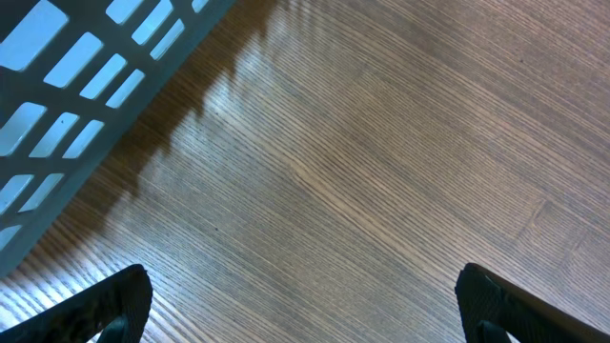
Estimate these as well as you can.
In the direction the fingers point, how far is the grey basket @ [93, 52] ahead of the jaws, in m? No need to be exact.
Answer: Estimated 0.08 m.
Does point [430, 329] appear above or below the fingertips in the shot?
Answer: In the shot, point [430, 329] is below the fingertips.
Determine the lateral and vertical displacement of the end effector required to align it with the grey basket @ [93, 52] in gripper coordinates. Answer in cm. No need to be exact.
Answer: Shift 10 cm to the left and 6 cm up.
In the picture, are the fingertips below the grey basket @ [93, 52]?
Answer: Yes.
